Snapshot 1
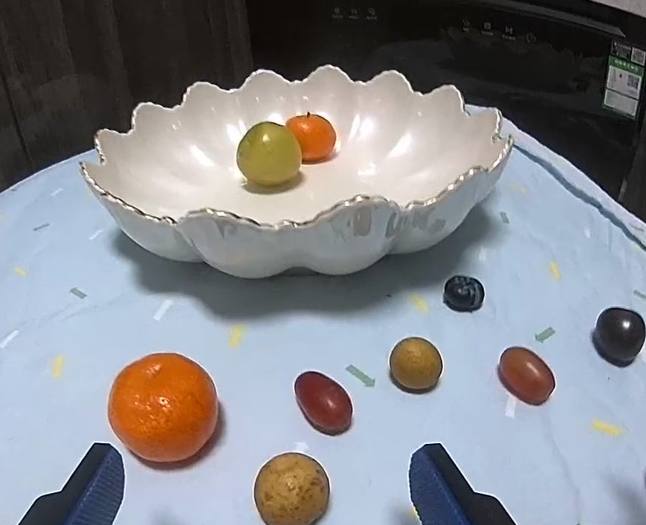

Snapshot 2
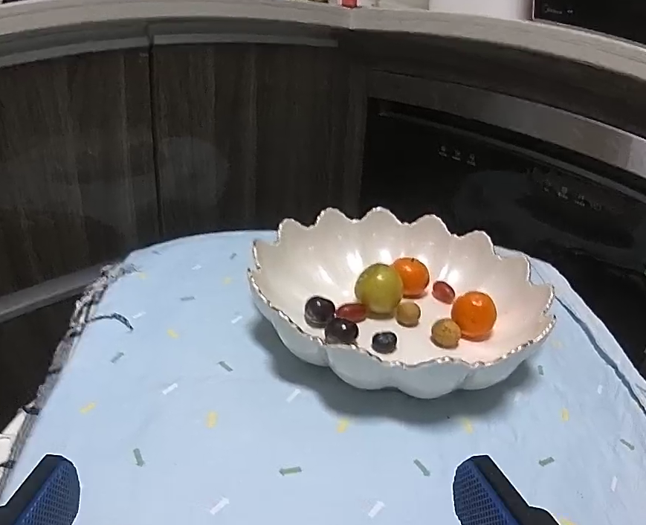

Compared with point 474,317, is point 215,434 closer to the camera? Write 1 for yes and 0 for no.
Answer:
1
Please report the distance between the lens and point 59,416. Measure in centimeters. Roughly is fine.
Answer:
28 cm
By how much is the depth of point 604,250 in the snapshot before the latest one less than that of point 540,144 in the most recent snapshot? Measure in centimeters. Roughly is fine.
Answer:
33 cm
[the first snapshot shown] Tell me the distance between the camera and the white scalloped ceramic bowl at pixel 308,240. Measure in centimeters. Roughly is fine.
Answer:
20 cm
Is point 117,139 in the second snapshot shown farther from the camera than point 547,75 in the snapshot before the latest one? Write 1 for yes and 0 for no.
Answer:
1
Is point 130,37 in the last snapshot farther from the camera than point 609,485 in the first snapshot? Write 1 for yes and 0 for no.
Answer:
1
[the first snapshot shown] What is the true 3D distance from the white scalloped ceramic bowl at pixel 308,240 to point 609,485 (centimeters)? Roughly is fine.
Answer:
17 cm
